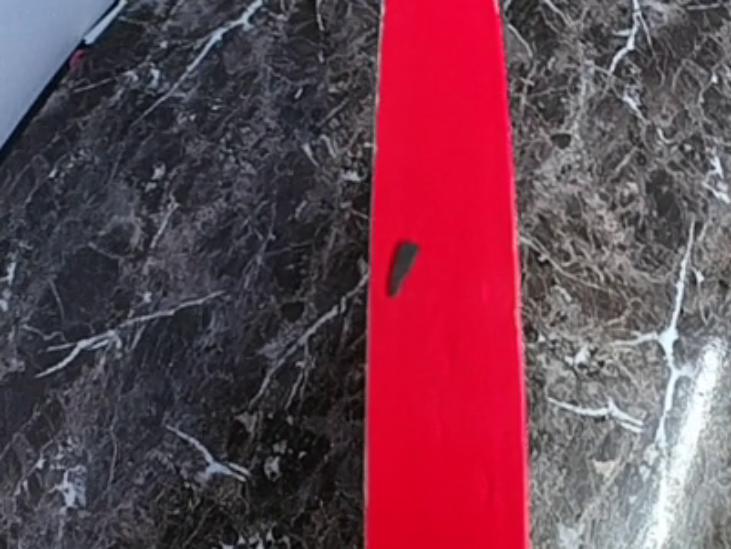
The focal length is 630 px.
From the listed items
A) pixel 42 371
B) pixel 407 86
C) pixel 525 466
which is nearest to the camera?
pixel 525 466

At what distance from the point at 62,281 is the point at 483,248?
473 millimetres

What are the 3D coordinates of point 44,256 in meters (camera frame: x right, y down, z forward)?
(-0.273, -0.013, 0.485)

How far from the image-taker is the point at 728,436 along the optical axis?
0.38 meters

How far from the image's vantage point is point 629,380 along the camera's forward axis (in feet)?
1.32

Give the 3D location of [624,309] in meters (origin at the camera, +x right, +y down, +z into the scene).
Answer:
(0.185, 0.026, 0.421)

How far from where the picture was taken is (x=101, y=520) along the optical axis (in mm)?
405

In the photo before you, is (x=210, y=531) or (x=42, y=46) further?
(x=42, y=46)

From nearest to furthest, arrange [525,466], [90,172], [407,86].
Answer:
[525,466]
[407,86]
[90,172]

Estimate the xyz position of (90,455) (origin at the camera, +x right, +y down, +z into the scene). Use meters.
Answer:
(-0.206, 0.134, 0.423)

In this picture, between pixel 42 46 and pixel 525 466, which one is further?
pixel 42 46

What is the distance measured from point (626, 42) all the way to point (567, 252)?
0.730 ft

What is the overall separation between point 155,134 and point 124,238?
98mm

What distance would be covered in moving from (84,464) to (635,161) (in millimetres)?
485

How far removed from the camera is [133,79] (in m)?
0.54

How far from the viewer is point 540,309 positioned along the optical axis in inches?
16.87

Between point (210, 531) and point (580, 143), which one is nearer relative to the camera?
point (210, 531)

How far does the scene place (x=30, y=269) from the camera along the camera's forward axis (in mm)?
482

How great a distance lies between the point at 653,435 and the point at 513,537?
1.221 ft

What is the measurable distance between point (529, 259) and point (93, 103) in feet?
1.36

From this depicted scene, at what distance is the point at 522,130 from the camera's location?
481mm

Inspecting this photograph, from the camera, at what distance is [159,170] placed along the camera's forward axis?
50.1 cm

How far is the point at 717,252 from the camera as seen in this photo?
0.43 m
